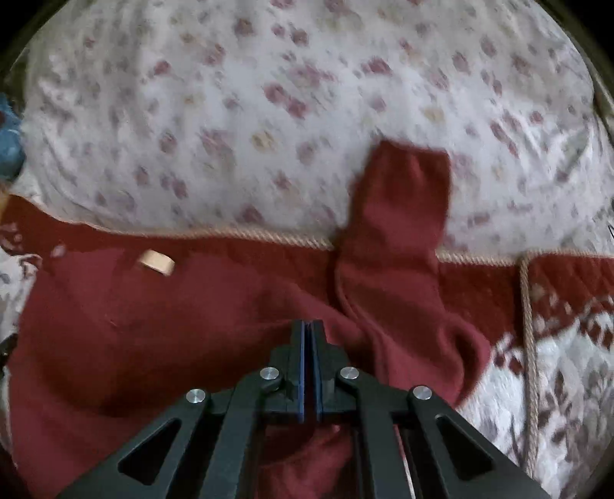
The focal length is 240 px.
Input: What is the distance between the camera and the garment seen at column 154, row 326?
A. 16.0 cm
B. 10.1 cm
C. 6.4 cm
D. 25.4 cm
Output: A
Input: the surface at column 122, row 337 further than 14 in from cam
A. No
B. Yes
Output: A
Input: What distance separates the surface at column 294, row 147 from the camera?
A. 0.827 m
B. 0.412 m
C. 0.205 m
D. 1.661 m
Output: C
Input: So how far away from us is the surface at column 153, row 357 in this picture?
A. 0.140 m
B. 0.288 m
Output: A
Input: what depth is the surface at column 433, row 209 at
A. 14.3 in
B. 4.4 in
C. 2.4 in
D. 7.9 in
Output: D
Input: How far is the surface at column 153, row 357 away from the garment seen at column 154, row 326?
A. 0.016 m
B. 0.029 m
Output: B
